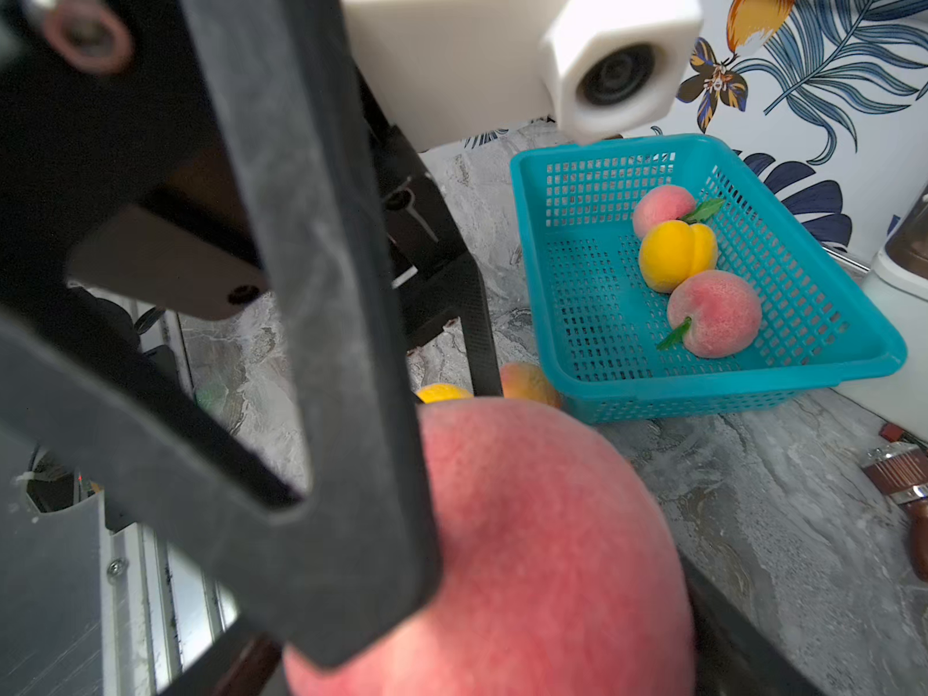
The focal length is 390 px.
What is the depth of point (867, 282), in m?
0.303
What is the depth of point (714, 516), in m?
0.313
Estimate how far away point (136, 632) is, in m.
0.291
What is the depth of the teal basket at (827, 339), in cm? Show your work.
Real size ≈ 25.9 cm
Opposite edges: (529, 295), (827, 255)
Apparent size = sqrt((827 - 529)^2 + (295 - 255)^2) = 301 px
Distance from the camera = focal length * real size / apparent size = 390 * 25.9 / 301 = 33.6 cm
